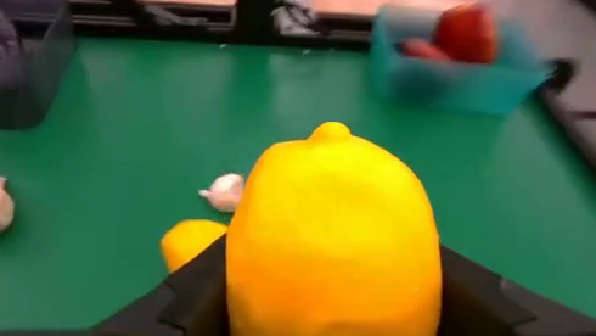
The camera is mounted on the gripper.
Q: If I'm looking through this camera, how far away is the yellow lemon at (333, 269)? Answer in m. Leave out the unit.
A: 0.072
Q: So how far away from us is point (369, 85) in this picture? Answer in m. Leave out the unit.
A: 0.528
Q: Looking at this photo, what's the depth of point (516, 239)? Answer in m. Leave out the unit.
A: 0.398
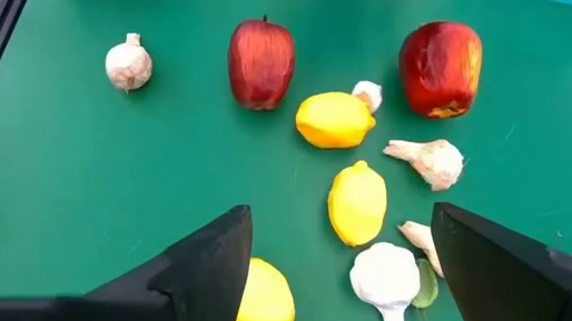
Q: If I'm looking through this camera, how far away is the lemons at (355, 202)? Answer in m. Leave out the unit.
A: 0.290
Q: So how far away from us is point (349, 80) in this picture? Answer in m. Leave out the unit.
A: 0.379
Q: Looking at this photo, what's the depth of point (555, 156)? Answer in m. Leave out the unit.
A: 0.367
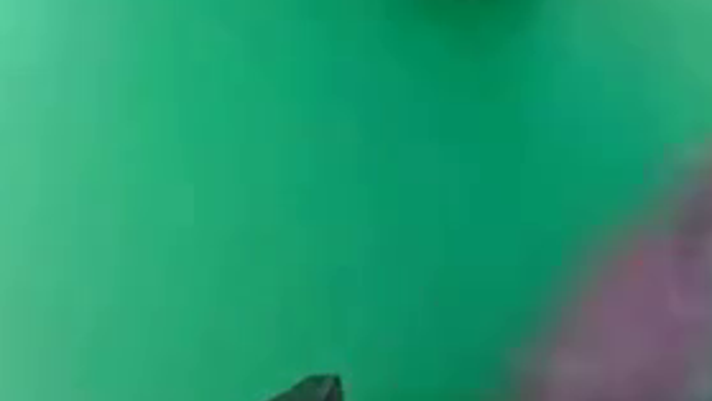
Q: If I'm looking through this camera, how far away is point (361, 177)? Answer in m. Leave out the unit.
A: 0.135
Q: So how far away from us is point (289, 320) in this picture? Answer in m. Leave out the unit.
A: 0.130
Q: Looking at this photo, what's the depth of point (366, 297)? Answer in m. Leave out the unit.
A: 0.128
